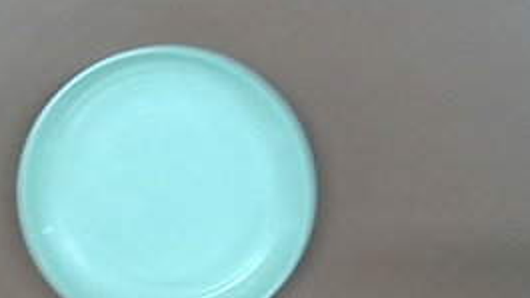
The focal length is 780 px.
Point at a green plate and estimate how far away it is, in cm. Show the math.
Position in the image: (169, 183)
Opposite edges: (19, 192), (315, 192)
Size in the image = 315 - 19 = 296 px
Physical size ≈ 20.0 cm
Distance = focal length × physical size / size in the image = 780 × 20.0 / 296 = 52.7 cm
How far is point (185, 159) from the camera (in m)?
0.539
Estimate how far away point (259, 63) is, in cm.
53.0
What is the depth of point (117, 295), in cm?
55.1
